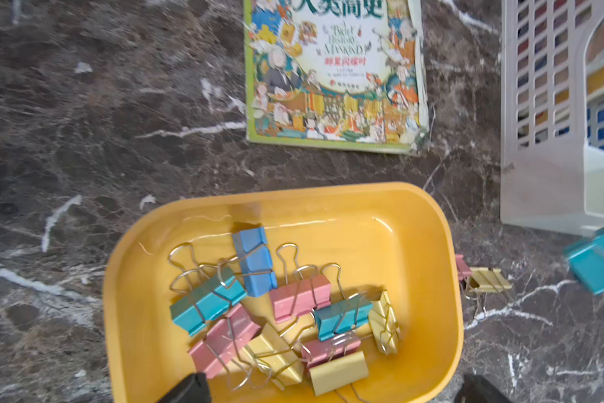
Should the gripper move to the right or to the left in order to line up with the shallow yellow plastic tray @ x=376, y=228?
right
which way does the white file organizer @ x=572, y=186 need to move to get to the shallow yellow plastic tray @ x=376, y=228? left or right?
left
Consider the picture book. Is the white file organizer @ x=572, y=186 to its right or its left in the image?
right
